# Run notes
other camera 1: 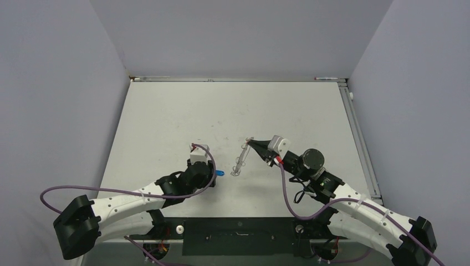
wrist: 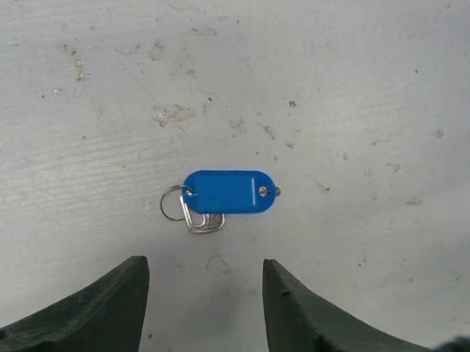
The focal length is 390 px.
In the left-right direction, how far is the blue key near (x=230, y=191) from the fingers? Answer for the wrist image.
0.011 m right

